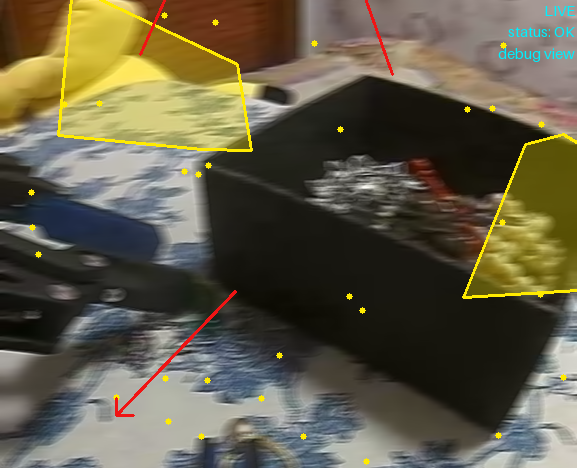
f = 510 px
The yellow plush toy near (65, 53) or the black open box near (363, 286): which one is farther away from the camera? I'd go with the yellow plush toy.
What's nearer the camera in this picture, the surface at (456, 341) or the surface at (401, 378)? The surface at (456, 341) is nearer.
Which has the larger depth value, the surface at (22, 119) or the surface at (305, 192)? Probably the surface at (22, 119).
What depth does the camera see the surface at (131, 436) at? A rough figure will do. Close to 15 centimeters.
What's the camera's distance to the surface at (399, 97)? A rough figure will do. I'd say 25 centimeters.
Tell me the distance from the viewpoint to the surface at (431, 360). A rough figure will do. Roughly 15 centimeters from the viewpoint.
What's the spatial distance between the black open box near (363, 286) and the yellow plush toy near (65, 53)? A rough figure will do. Looks like 57 centimeters.
